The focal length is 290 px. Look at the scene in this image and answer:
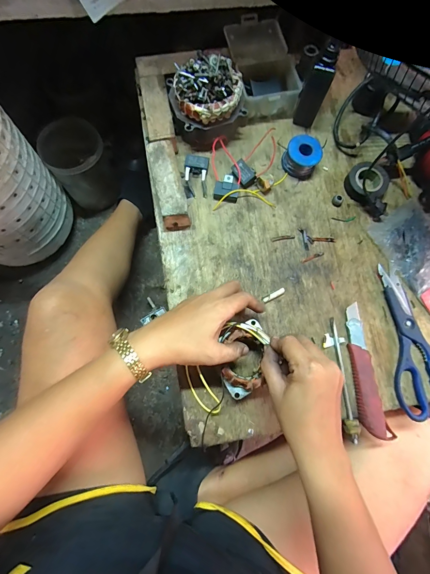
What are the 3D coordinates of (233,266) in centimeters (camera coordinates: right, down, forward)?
(2.7, -3.0, 42.2)

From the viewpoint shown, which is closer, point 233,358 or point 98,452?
point 233,358

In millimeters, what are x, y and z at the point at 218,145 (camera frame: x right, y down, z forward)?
(6, -223, 459)

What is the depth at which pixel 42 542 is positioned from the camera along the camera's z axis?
1.119ft

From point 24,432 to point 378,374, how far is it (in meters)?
0.41

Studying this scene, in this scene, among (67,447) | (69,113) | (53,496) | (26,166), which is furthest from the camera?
(69,113)

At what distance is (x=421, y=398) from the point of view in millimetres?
377

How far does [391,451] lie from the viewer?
1.308ft

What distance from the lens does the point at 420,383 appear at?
1.246 feet

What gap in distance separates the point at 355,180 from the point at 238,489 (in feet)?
1.70

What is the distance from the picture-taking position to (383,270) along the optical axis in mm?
418

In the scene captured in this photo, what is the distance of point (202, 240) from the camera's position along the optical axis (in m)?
0.43

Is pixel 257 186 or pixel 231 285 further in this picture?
pixel 257 186

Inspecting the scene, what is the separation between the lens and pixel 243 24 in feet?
1.54

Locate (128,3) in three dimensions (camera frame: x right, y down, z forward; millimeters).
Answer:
(-131, -430, 441)

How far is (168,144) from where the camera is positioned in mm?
427

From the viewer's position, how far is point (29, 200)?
1.837 ft

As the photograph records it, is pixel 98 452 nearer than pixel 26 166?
Yes

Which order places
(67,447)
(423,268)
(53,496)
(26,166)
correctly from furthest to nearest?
1. (26,166)
2. (423,268)
3. (53,496)
4. (67,447)

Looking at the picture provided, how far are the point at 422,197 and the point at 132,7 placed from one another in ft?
1.77

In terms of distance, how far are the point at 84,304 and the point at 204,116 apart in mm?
319

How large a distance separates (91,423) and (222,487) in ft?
0.99

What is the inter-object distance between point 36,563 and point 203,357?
1.003 ft
